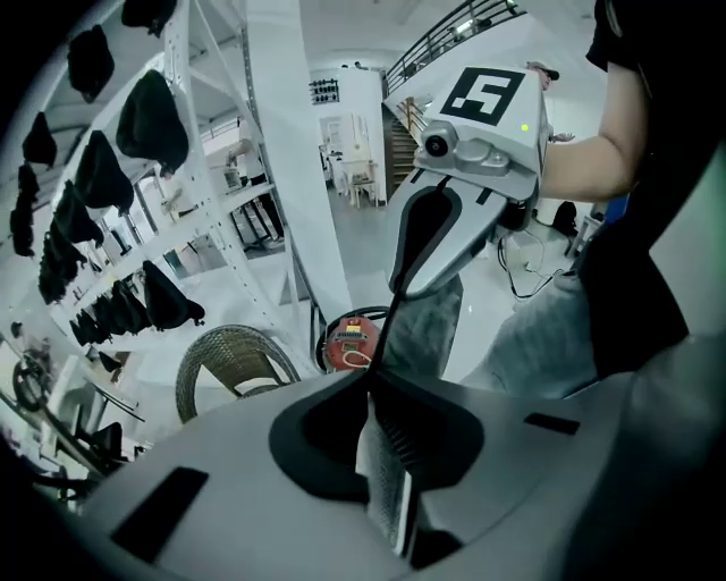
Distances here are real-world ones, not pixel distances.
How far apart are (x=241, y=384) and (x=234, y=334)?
0.263 meters

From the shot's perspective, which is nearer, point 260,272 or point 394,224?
point 394,224

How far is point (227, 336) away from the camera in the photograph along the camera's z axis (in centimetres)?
49.8

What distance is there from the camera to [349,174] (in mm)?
2555

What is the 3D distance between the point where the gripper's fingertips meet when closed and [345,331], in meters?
0.656

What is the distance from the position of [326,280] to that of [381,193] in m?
2.267

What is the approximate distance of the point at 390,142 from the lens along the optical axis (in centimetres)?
215.7

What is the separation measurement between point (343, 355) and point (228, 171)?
2.023 meters

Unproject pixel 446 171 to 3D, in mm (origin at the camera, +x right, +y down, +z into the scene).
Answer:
(65, -94, 115)

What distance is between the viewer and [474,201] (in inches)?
3.95

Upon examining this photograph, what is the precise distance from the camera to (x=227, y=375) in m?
0.532

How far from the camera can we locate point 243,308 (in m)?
0.638

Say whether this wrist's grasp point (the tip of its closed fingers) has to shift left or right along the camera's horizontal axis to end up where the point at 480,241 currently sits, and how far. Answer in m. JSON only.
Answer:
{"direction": "right", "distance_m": 0.069}

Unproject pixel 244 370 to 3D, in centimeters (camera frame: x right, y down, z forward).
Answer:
(-47.7, 32.3, 55.3)

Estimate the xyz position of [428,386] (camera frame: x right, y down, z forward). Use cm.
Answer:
(2.9, 4.6, 7.1)

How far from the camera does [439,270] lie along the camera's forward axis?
11.0 cm

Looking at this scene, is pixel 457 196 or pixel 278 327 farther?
pixel 278 327

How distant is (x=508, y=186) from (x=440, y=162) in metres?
0.058

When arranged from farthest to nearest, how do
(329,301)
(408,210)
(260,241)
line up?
1. (260,241)
2. (329,301)
3. (408,210)

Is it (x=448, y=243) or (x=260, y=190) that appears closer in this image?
(x=448, y=243)

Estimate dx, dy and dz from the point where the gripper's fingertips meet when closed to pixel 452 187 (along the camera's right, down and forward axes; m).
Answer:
(0.058, -0.131, 0.003)

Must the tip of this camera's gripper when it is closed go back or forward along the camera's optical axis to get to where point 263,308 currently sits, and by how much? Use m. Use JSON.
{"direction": "forward", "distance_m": 0.390}

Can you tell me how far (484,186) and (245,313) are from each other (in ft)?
2.605

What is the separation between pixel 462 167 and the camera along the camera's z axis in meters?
0.104

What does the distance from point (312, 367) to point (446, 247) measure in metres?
0.871

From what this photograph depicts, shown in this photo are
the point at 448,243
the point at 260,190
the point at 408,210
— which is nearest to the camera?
the point at 448,243

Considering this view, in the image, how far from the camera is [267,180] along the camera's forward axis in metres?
0.680
